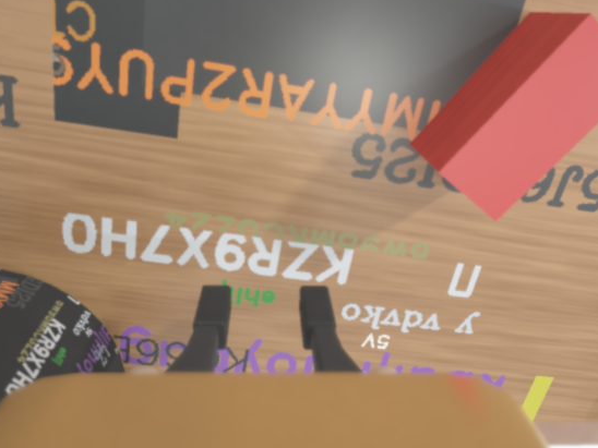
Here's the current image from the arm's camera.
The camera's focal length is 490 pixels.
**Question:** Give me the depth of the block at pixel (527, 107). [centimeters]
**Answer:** About 11 centimeters.

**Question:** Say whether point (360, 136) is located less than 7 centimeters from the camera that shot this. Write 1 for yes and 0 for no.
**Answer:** 0

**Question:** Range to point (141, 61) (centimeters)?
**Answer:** About 12 centimeters.

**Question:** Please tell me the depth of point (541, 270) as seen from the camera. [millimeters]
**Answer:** About 156 millimeters.

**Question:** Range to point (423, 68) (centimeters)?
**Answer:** About 13 centimeters.

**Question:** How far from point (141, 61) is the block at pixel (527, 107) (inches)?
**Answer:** About 4 inches.

